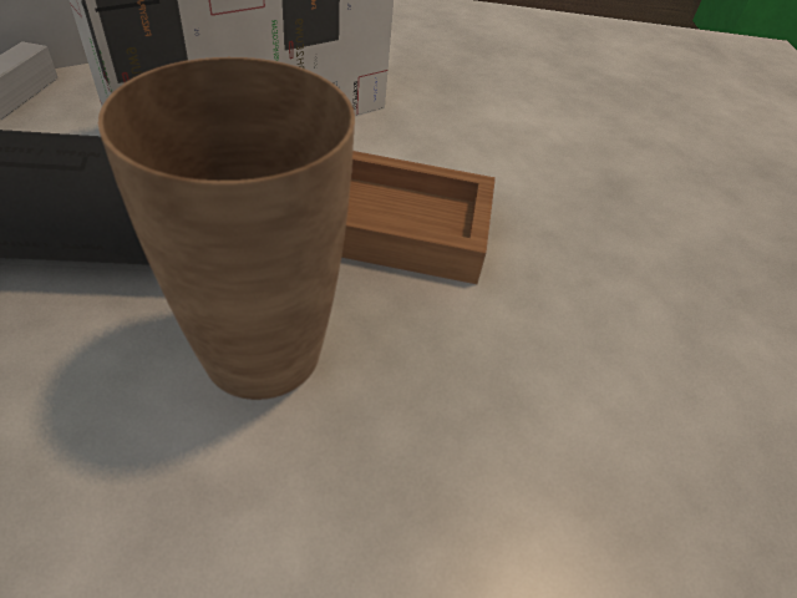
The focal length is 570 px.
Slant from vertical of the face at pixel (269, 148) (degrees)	4
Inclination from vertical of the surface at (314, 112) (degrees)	1
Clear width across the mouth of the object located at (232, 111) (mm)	64
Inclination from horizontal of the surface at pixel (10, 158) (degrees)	20
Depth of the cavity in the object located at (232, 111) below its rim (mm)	98
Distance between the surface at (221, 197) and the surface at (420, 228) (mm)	137
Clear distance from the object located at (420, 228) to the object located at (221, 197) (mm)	37
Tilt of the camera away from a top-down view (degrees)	44
